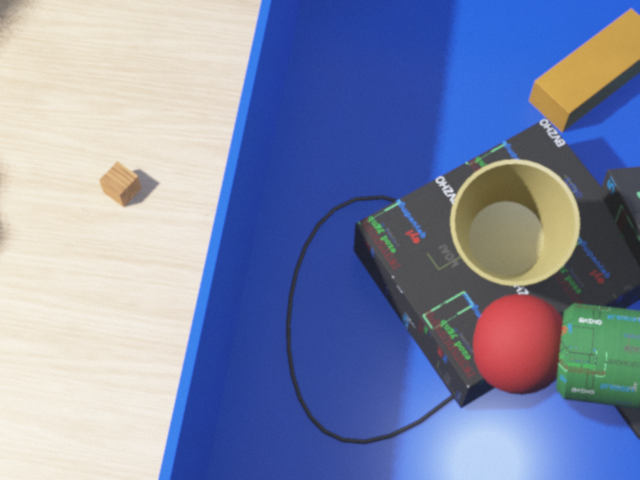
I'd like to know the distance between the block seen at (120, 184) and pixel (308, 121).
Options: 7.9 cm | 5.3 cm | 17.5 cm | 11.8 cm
17.5 cm
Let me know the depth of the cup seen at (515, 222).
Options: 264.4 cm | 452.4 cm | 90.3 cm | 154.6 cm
90.3 cm
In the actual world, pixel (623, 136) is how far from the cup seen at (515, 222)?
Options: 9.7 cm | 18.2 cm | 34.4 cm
18.2 cm
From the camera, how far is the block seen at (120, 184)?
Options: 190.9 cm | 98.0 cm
98.0 cm
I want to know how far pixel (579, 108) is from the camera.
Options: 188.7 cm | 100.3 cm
100.3 cm
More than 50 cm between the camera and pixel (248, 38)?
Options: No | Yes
Yes
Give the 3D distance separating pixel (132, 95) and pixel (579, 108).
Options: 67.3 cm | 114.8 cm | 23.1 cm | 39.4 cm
39.4 cm
